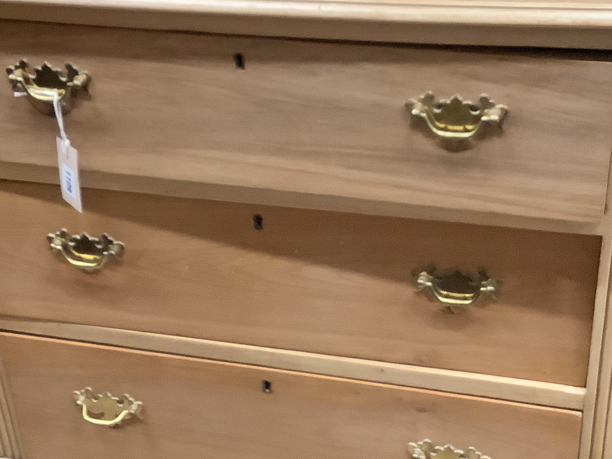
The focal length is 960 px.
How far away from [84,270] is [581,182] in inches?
19.5

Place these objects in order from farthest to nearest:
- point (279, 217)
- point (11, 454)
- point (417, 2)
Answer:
point (11, 454) > point (279, 217) > point (417, 2)

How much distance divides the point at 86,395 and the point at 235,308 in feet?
0.74

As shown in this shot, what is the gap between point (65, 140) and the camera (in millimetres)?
871

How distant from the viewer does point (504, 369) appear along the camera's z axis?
0.92m

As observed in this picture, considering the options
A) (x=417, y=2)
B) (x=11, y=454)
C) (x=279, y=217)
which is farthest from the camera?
(x=11, y=454)

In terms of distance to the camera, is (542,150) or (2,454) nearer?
(542,150)

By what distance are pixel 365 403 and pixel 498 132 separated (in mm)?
338

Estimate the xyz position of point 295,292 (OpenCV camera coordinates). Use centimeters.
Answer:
(-1, 6, 93)

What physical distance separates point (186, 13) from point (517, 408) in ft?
1.59

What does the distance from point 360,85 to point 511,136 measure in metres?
0.13

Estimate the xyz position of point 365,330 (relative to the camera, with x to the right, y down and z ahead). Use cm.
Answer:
(6, 10, 94)

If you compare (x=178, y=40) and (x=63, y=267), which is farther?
(x=63, y=267)

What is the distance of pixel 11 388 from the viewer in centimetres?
110

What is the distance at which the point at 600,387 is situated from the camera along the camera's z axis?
2.96 ft

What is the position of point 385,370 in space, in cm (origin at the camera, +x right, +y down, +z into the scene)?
(8, 14, 95)

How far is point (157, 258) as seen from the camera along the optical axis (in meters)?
0.95

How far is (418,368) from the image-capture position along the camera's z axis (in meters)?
0.94

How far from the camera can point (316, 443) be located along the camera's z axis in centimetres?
102

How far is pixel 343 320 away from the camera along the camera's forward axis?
3.07ft

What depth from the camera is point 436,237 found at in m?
0.87

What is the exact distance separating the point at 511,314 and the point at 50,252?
1.52 ft
